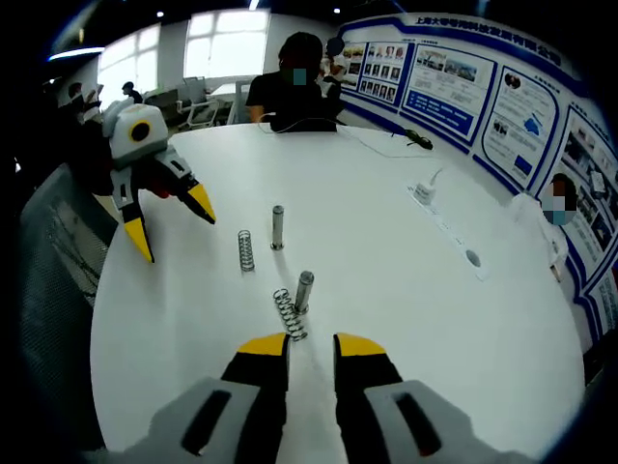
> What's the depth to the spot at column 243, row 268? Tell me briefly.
Depth: 213 millimeters.
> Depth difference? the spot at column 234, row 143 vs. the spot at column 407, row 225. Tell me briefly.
The spot at column 234, row 143 is 143 millimeters farther back.
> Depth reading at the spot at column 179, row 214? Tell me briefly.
It's 257 millimeters away.
